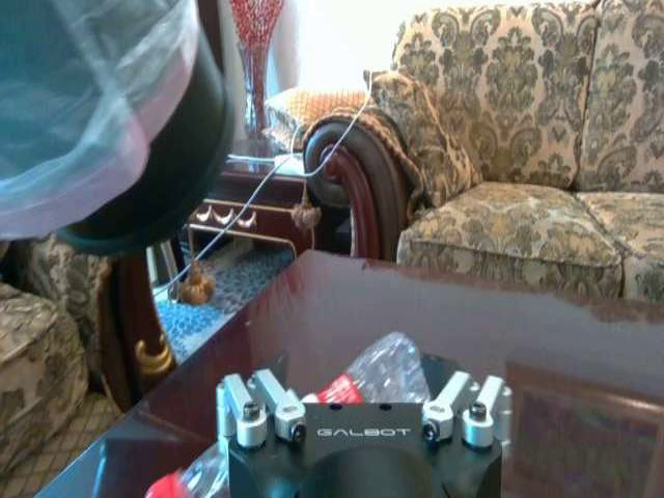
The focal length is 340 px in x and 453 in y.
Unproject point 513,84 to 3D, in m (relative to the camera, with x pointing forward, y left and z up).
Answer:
(1.262, -0.669, 0.478)

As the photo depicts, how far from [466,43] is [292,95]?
73.5cm

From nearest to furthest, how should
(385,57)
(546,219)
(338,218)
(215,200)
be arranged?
(546,219), (338,218), (215,200), (385,57)

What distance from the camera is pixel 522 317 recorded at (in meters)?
0.41

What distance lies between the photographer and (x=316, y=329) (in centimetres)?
39.9

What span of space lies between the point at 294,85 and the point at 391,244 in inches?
50.01

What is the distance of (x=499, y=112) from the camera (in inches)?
50.49

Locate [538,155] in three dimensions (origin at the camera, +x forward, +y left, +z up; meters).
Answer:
(1.243, -0.756, 0.275)

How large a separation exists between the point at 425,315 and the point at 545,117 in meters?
1.14

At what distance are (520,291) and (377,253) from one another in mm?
568

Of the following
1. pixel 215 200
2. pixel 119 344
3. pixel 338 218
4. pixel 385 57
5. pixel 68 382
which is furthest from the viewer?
pixel 385 57

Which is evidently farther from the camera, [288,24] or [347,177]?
[288,24]

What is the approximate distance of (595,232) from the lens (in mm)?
839

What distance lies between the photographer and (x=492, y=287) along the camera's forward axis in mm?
473

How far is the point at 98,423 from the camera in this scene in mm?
663

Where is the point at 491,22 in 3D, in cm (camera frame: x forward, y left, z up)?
(128.6, -59.9, 66.6)

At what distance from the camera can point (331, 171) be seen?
101.1 centimetres

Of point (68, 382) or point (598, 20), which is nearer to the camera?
point (68, 382)

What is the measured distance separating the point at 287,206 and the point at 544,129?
37.99 inches

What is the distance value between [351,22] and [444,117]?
2.856ft

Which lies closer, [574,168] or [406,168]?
[406,168]

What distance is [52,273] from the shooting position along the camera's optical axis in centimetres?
65.4

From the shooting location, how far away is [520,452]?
0.24 meters
